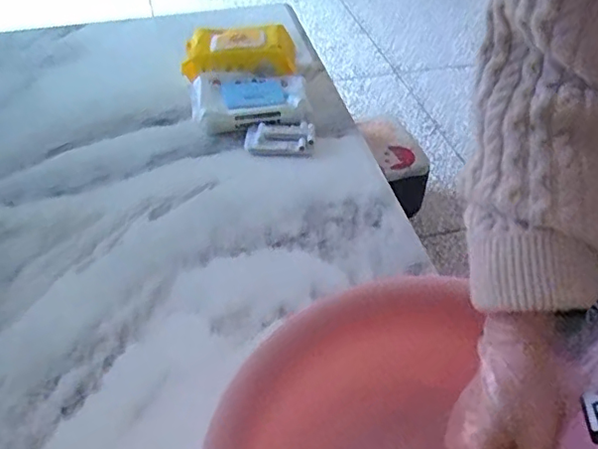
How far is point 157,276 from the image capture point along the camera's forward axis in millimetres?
721

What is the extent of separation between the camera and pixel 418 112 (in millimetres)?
1956

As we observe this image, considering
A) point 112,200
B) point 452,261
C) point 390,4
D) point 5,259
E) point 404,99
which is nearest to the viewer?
point 5,259

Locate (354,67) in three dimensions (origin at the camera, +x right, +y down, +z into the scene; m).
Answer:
(0.206, -0.583, 2.146)

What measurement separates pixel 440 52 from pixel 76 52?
1.530 m

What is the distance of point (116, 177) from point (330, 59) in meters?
1.486

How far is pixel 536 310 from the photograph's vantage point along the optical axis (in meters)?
0.377

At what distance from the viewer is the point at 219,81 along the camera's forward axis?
3.166ft

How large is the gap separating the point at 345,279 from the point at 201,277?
17.9 centimetres

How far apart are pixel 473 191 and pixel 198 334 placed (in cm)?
37.1

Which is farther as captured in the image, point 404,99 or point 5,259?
point 404,99

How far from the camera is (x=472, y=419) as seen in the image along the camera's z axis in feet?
1.232

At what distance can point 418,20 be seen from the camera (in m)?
2.525

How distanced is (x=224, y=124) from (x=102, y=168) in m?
0.199

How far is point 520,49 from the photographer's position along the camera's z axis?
393mm

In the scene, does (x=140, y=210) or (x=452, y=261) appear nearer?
(x=140, y=210)

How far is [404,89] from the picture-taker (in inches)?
81.01

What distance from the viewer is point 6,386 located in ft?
2.010

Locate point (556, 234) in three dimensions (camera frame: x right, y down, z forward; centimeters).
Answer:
(17.0, 0.7, 37.9)

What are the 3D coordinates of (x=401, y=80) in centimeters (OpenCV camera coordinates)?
(37.1, -52.0, 209.6)

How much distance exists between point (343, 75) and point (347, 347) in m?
1.691

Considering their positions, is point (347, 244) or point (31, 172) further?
point (31, 172)

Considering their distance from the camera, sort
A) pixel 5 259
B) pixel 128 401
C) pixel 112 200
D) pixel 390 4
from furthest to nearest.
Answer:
pixel 390 4, pixel 112 200, pixel 5 259, pixel 128 401
